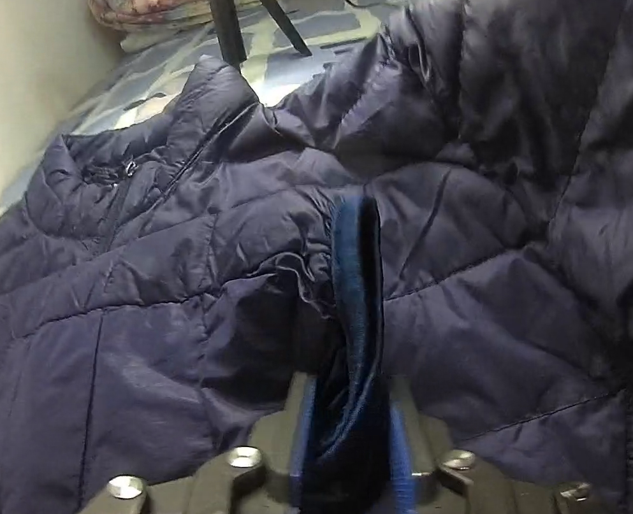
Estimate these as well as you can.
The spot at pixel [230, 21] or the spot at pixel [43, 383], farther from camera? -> spot at pixel [230, 21]
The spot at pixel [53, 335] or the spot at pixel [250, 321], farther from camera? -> spot at pixel [53, 335]
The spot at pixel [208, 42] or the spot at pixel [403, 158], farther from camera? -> spot at pixel [208, 42]
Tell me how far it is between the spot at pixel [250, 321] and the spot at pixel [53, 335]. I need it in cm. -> 10.6
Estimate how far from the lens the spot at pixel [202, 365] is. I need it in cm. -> 12.8
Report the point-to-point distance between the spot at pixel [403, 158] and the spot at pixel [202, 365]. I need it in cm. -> 11.7
